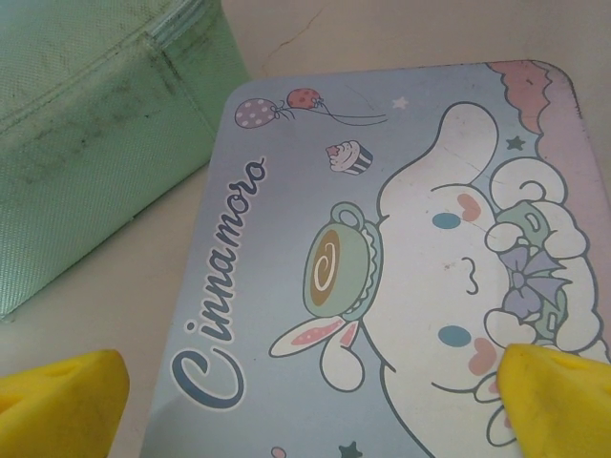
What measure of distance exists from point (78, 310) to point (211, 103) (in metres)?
0.141

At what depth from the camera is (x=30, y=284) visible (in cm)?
21.1

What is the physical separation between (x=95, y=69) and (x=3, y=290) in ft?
0.431

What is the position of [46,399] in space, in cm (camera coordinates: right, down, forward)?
(-4.8, 3.2, 6.8)

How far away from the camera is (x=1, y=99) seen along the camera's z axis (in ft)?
0.535

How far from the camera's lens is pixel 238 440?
0.099 m

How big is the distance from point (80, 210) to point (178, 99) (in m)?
0.080

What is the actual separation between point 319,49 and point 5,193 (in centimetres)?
21.2

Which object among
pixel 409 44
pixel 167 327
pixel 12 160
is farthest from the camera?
pixel 409 44

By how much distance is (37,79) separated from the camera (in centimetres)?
16.6

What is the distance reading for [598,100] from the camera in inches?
8.19

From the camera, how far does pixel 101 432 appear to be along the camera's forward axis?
0.084 m

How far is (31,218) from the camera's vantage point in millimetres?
187

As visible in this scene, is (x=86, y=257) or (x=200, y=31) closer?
(x=200, y=31)

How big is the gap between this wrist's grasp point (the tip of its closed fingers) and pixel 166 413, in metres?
0.046

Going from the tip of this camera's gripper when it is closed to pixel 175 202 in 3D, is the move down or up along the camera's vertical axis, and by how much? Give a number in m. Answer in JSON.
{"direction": "up", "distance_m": 0.050}

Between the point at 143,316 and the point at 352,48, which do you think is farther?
the point at 352,48

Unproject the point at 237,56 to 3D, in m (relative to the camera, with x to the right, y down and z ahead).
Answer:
(-0.041, -0.101, 0.221)

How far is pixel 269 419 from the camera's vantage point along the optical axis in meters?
0.100

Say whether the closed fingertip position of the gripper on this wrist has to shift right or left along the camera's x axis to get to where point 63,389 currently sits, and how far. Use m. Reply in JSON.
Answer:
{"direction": "left", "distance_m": 0.049}

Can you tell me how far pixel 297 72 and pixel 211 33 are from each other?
0.080 m

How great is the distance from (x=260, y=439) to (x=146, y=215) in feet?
0.562

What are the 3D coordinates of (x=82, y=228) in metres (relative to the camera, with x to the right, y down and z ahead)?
(-0.126, 0.001, 0.209)

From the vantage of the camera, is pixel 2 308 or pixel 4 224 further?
pixel 2 308

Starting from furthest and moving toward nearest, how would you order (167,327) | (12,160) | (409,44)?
(409,44)
(167,327)
(12,160)

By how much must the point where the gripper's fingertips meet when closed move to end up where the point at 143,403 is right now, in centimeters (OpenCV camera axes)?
(-8.1, 5.1, 8.7)

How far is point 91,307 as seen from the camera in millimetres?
210
